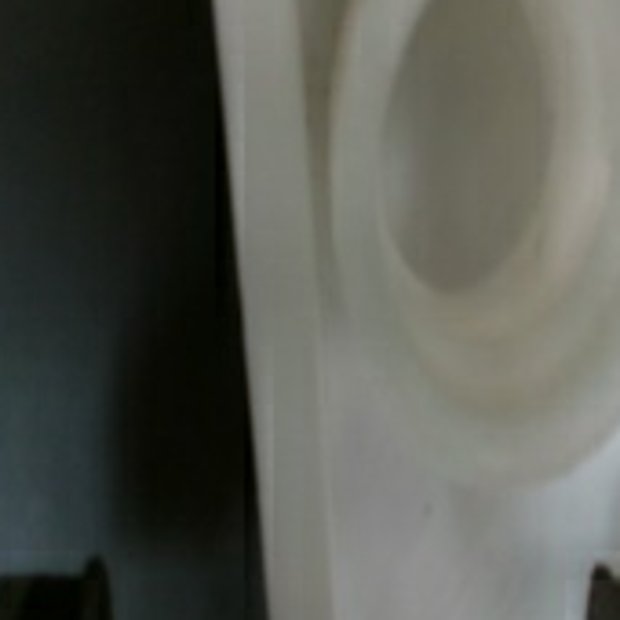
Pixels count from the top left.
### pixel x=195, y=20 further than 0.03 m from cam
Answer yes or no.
yes

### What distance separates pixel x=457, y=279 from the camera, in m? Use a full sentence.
Along the camera's viewing axis, pixel x=457, y=279 is 0.084 m out.

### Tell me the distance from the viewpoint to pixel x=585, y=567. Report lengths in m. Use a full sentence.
The depth of pixel x=585, y=567 is 0.092 m.

